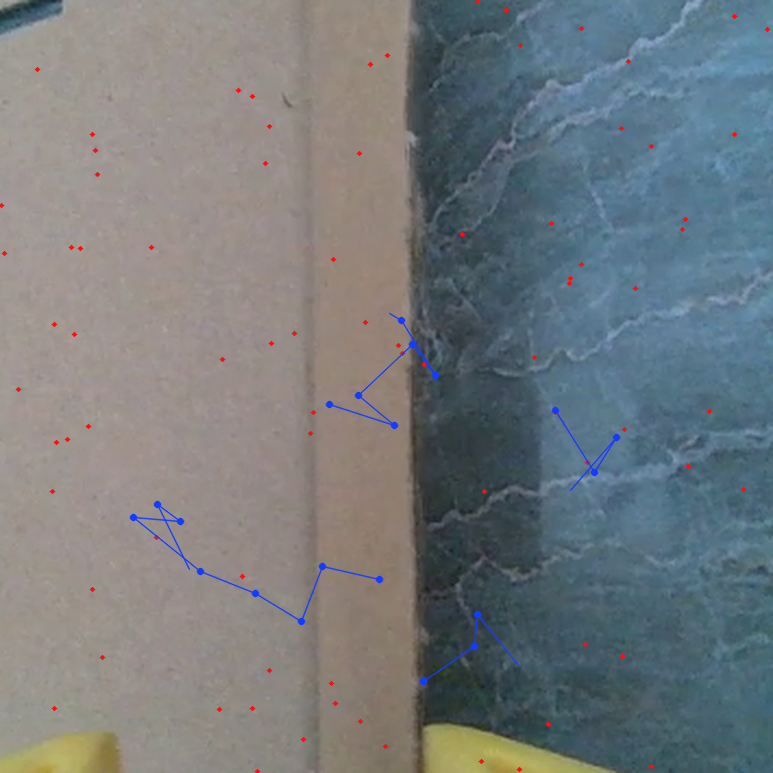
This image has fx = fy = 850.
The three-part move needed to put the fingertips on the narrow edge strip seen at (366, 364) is 15 mm to the right, 29 mm up and 49 mm forward.
